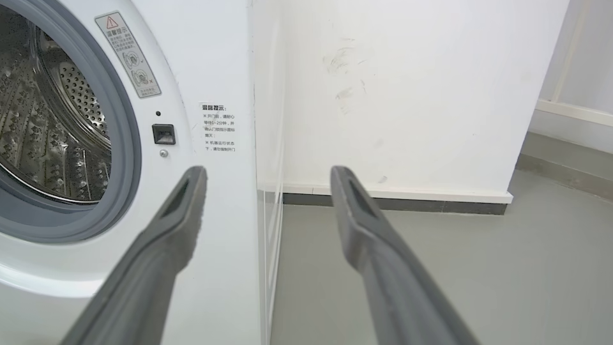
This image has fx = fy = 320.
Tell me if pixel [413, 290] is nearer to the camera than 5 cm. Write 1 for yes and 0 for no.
0

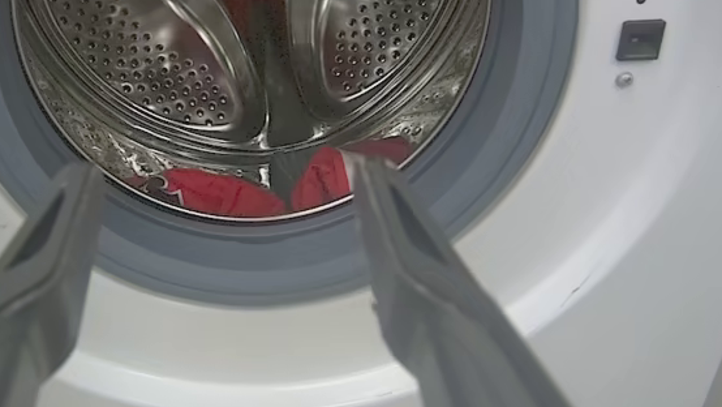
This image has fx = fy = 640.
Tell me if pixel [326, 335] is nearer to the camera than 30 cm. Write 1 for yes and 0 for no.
0

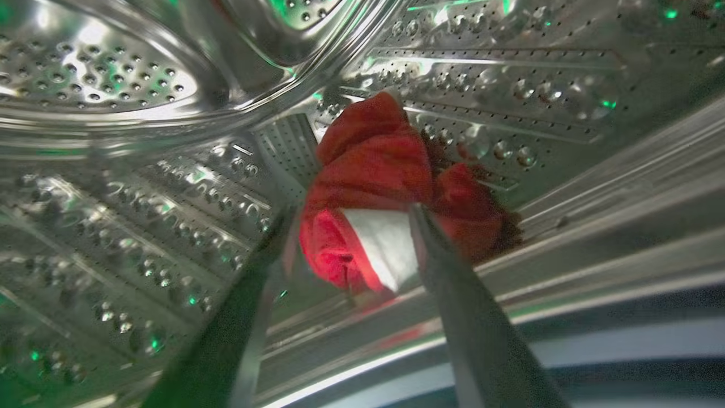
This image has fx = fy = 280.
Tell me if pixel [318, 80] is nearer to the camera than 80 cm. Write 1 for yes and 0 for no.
1

